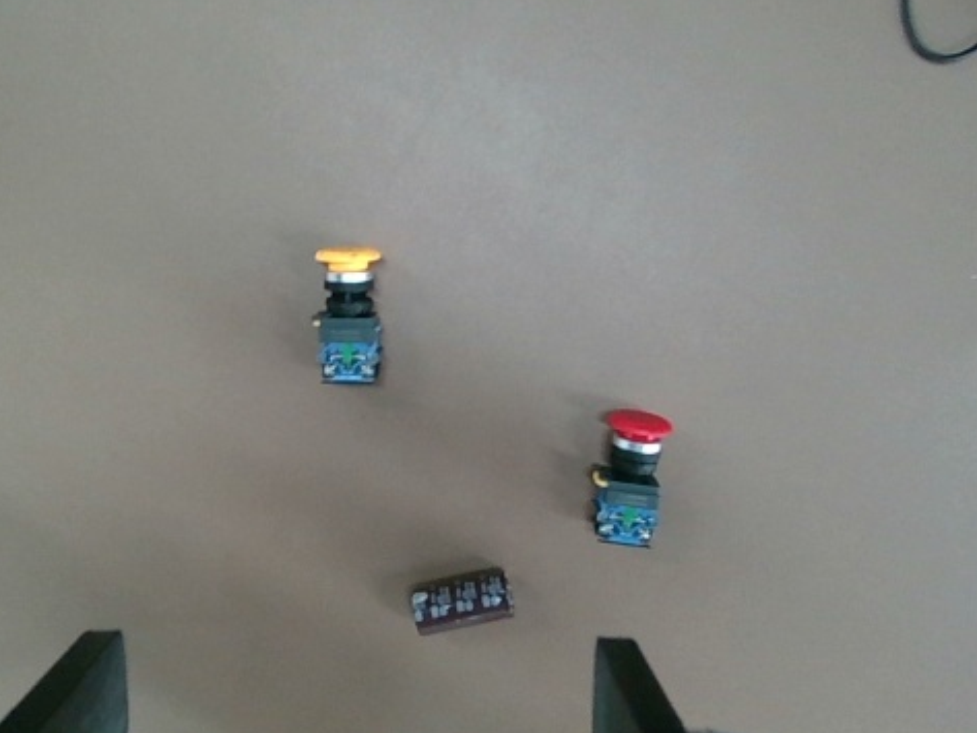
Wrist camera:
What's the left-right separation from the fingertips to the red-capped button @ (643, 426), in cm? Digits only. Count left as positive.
-14.7

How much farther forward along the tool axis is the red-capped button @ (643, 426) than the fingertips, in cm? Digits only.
31.3

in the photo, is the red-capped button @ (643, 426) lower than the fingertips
no

